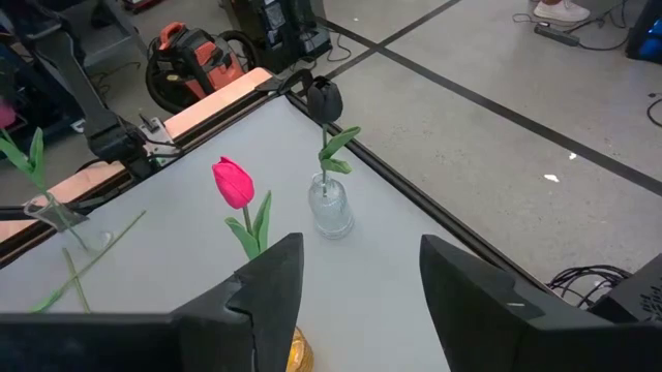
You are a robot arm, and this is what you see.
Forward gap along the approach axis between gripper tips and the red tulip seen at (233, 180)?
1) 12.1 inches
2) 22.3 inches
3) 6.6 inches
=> 3)
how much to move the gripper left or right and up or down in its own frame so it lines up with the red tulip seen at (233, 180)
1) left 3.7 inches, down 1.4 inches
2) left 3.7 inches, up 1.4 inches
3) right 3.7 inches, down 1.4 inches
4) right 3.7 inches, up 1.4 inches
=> 1)
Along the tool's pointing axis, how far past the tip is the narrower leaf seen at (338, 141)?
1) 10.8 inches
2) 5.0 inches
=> 1)
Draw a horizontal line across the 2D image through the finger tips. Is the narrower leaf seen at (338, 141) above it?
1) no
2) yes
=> 2)
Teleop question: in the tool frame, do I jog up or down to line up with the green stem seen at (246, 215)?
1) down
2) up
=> 1)
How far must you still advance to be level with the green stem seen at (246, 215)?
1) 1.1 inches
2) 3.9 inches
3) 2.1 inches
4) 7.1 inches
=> 4)
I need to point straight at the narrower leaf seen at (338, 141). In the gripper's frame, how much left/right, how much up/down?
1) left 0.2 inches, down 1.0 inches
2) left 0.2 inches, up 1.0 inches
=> 1)
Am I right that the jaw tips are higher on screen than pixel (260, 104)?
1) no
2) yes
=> 1)
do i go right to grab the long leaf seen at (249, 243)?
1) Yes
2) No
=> 2)
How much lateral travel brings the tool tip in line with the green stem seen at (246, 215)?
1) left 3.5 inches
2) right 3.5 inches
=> 1)
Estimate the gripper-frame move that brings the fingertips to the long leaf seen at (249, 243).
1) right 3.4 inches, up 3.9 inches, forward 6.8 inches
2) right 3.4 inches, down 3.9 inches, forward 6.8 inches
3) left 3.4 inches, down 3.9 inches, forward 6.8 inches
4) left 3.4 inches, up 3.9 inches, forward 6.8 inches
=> 3)
